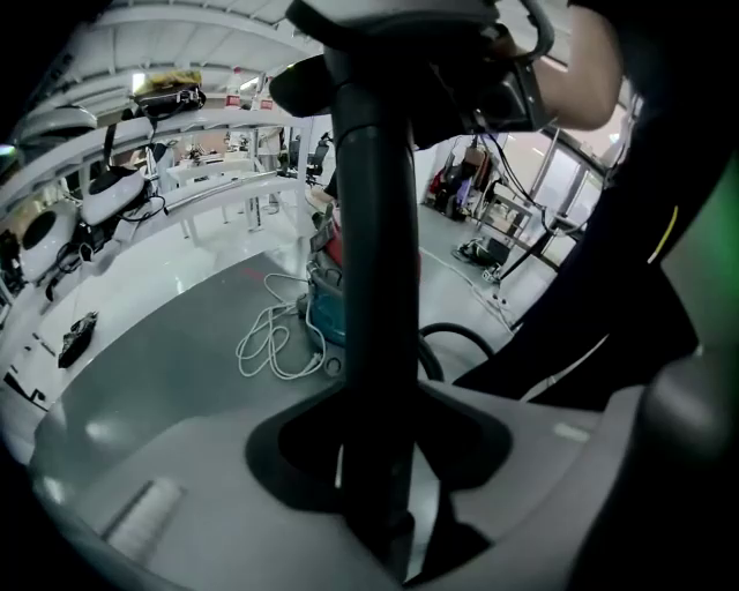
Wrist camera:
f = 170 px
(1) how far away is the surface at 497,287 from the black vacuum hose seen at 434,361
(Unit: cm)
If it isn't there, say 'skip'.
Solution: Around 136.2 cm.
(2) Let me know the depth of the surface at 455,244. (Unit: cm)
Solution: Around 188.7 cm.
